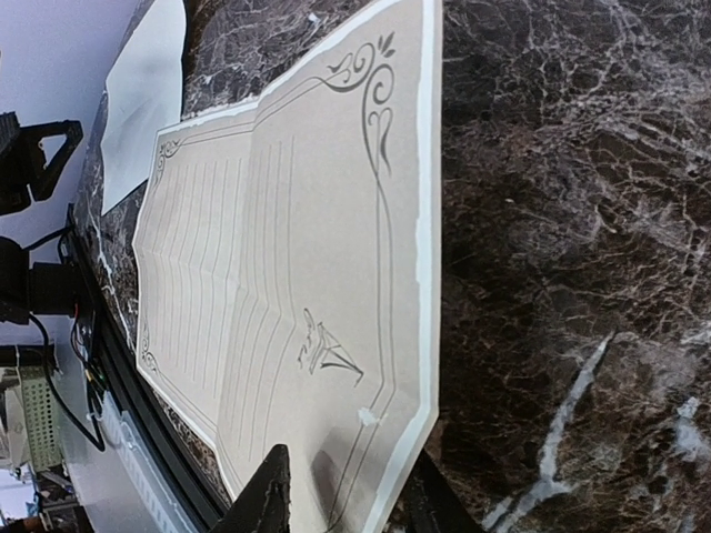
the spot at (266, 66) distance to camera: 17.6 cm
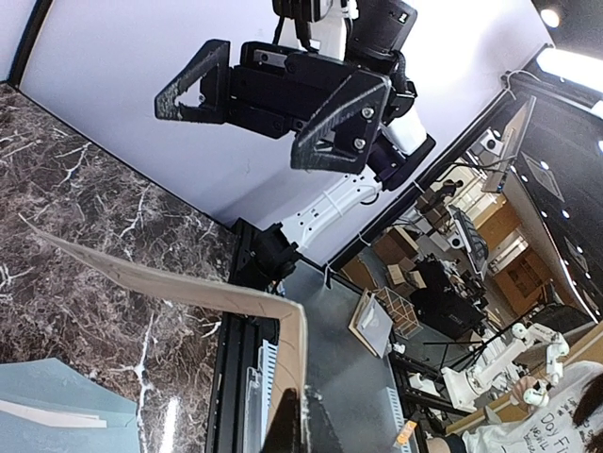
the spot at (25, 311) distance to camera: 30.2 cm
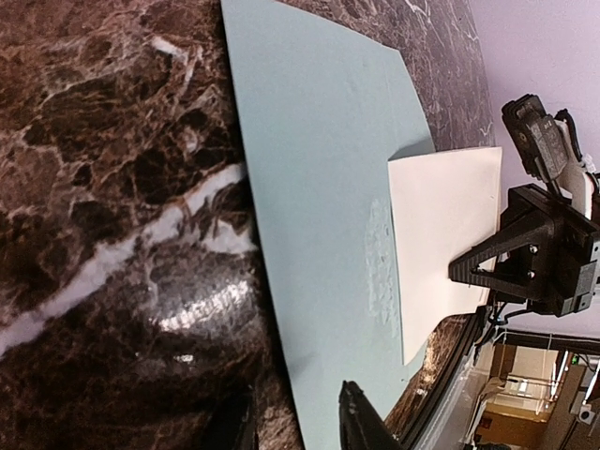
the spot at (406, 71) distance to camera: 17.8 cm
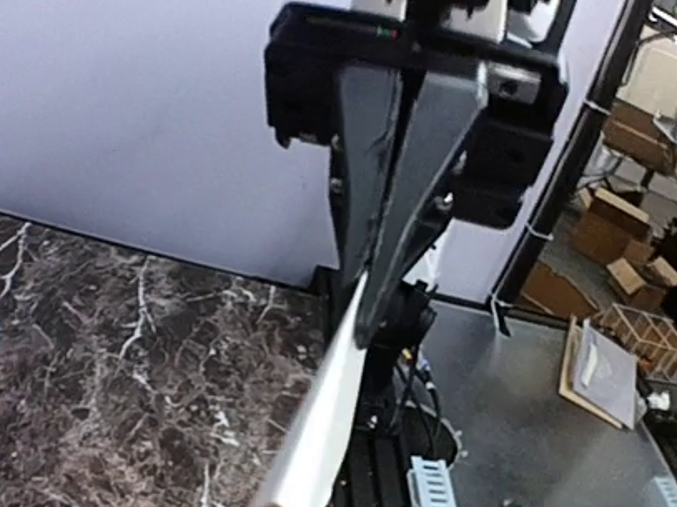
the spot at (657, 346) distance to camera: 263.9 cm
